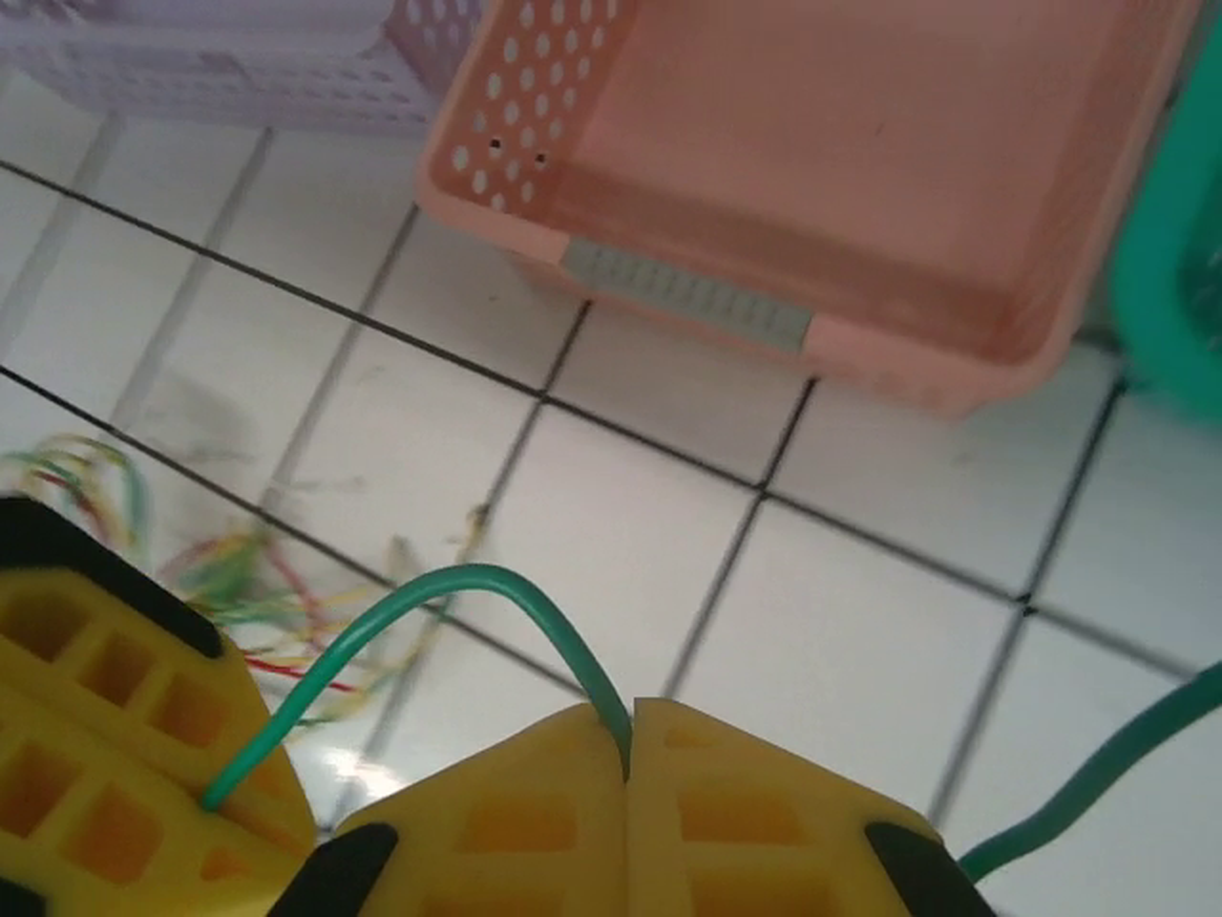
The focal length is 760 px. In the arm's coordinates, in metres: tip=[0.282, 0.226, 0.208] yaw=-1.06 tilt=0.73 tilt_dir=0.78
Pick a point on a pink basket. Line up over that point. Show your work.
Pink basket: at (501, 134)
Going straight down, the gripper lands at: (751, 680)
Gap right in the image ≈ -0.076 m
Gap up in the image ≈ 0.201 m
Image right, in the arm's axes = (cos(yaw), sin(yaw)) = (cos(-1.06), sin(-1.06)) = (0.489, -0.872)
Image up, in the arm's axes = (-sin(yaw), cos(yaw)) = (0.872, 0.489)
Move = gap right · image right + gap up · image up = -0.076 · (0.489, -0.872) + 0.201 · (0.872, 0.489) = (0.138, 0.165) m
New position = tip + move = (0.282, 0.226) + (0.138, 0.165) = (0.420, 0.391) m
Length of the move = √(0.138² + 0.165²) = 0.215 m
Lined up to begin with (within 0.02 m)? 0.215 ≥ 0.02, so no
